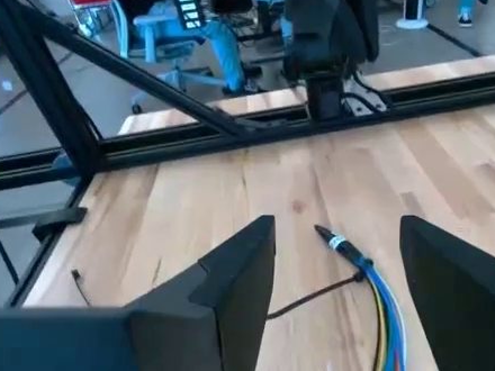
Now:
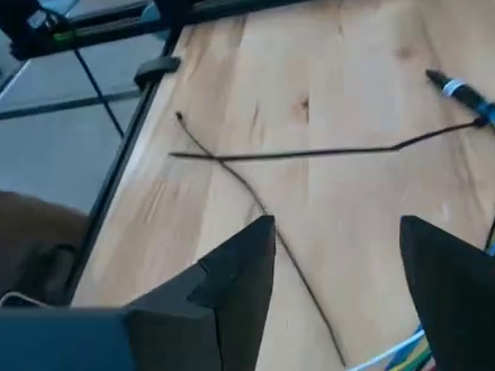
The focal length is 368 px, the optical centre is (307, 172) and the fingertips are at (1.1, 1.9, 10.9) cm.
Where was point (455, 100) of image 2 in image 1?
[339, 254]
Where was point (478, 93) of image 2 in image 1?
[357, 249]
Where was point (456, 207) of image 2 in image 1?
[338, 367]
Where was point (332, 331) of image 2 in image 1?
out of view
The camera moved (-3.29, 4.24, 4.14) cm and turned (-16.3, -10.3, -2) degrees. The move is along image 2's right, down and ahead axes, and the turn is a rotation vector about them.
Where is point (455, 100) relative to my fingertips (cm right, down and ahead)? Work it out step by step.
In image 1: (339, 254)
Lens distortion: small
Without the rotation = (339, 254) rotated by (16.3, 10.3, 2) degrees = (405, 151)
Disparity in y = 151 − 100 = 51 px
Pixels from centre = 151 − 172 = -21 px
Depth = (focal length × move down − pixels from centre × move ahead) / disparity = (368 × 4.24 − (-21) × 4.14) / 51 = (1560.32 − (-86.94)) / 51 = 1647.26 / 51 = 32.3 cm
Right of the camera = (x − centre x) × depth / focal length = (455 − 307) × 32.3 / 368 = 13.0 cm
Down from the camera = (y − centre y) × depth / focal length = (100 − 172) × 32.3 / 368 = -6.3 cm
From the fingertips = (right, down, depth) − fingertips = (13.0, -6.3, 32.3) − (1.1, 1.9, 10.9) = (11.9, -8.2, 21.4) cm
Between the fingers? no
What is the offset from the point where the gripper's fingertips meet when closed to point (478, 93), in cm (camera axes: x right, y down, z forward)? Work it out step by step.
In image 1: (357, 249)
Lens distortion: small
Without the rotation = (357, 249) rotated by (16.3, 10.3, 2) degrees = (425, 147)
Disparity in y = 147 − 93 = 54 px
Pixels from centre = 147 − 172 = -25 px
Depth = (focal length × move down − pixels from centre × move ahead) / disparity = (368 × 4.24 − (-25) × 4.14) / 54 = (1560.32 − (-103.5)) / 54 = 1663.82 / 54 = 30.8 cm
Right of the camera = (x − centre x) × depth / focal length = (478 − 307) × 30.8 / 368 = 14.3 cm
Down from the camera = (y − centre y) × depth / focal length = (93 − 172) × 30.8 / 368 = -6.6 cm
From the fingertips = (right, down, depth) − fingertips = (14.3, -6.6, 30.8) − (1.1, 1.9, 10.9) = (13.2, -8.5, 19.9) cm
Between the fingers? no
